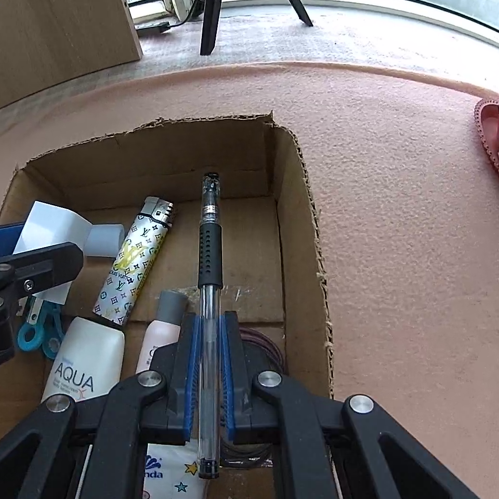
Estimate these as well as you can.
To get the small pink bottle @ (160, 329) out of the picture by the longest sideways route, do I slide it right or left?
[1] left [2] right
2
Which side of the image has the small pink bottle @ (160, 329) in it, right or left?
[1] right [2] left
2
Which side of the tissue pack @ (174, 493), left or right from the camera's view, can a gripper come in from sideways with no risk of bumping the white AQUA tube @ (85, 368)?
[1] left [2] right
2
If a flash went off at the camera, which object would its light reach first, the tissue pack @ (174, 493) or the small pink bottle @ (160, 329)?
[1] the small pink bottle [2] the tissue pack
2
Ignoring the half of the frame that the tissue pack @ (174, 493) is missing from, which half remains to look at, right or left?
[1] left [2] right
1
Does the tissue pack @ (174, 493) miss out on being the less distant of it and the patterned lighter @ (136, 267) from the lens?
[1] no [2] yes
1
